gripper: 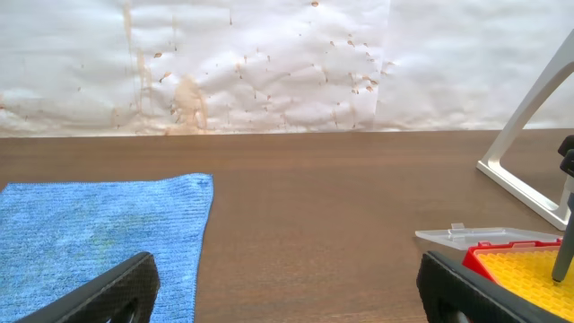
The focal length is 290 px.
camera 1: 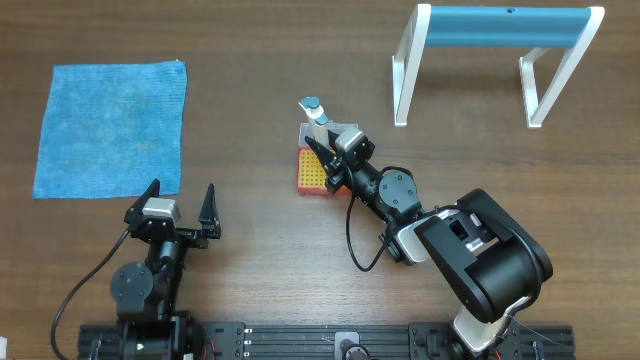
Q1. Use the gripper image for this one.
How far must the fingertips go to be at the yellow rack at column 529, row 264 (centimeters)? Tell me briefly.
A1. The separation between the fingertips and the yellow rack at column 529, row 264 measures 26.8 centimetres.

